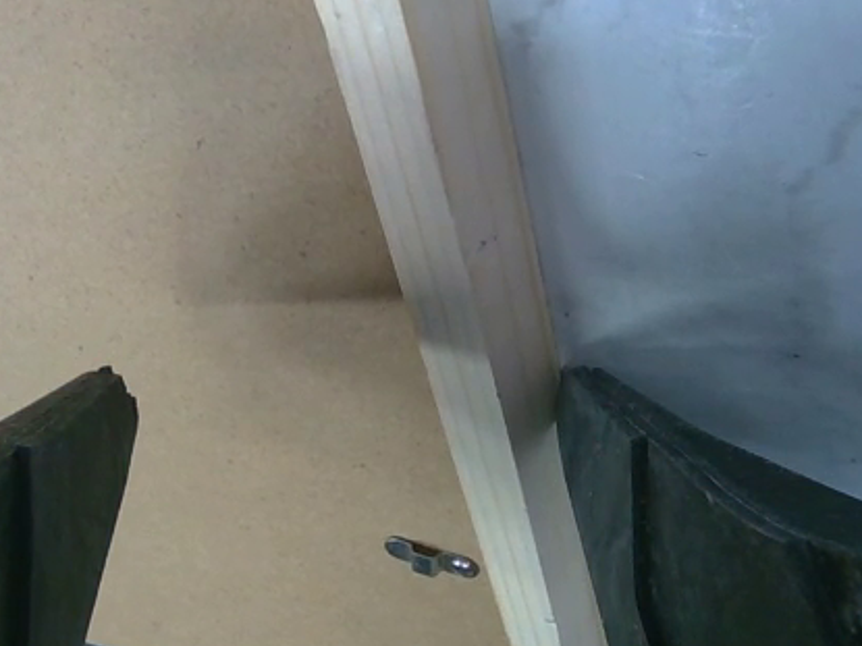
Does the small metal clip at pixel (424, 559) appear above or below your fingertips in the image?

below

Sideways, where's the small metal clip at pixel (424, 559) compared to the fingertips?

right 1.7cm

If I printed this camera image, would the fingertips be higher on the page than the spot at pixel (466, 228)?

no

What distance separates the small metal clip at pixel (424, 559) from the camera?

19.5cm

